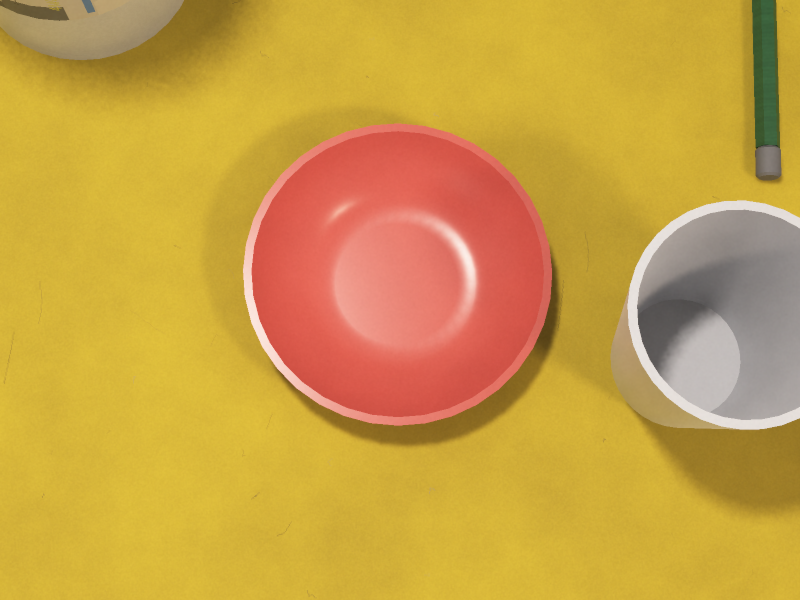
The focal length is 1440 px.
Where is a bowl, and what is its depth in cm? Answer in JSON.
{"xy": [397, 274], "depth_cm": 54.4}
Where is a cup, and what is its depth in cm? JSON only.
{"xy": [715, 321], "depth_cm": 54.4}
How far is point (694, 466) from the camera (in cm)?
53.7
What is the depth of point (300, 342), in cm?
53.0
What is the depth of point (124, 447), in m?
0.533
